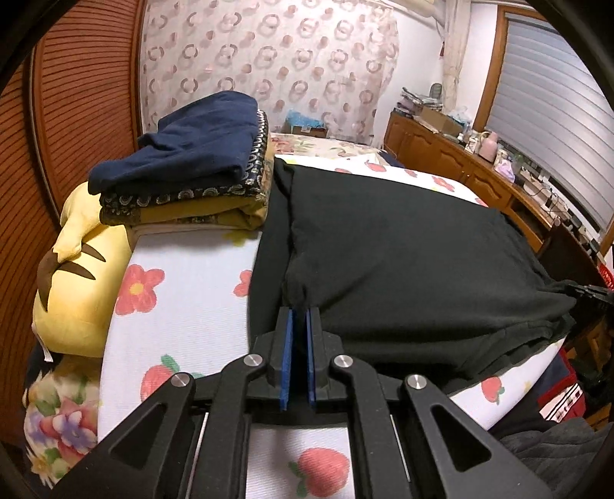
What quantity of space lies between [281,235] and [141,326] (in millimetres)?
151

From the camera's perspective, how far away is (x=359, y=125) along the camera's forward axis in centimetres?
192.1

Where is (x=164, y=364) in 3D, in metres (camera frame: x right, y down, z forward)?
(-0.093, 0.071, 0.130)

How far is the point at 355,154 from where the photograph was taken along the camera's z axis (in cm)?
123.9

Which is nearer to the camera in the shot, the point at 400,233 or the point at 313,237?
the point at 313,237

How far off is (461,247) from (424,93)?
8.072ft

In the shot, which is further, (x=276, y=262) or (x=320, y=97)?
(x=320, y=97)

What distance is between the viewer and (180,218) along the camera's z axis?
211 millimetres

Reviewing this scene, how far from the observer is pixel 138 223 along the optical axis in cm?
19.9

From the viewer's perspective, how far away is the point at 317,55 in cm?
142.4

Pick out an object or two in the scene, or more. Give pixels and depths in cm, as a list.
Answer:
- bed [184, 276]: 18.6 cm

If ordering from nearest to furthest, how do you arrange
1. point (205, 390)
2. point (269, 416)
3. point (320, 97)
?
point (205, 390)
point (269, 416)
point (320, 97)

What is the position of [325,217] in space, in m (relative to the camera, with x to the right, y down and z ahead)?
(0.026, -0.043, 0.245)

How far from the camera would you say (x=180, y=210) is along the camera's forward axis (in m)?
0.20

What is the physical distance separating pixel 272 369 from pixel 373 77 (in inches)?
92.02

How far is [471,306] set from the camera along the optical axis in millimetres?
177

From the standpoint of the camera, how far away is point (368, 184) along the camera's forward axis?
0.33m

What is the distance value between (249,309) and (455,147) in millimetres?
1779
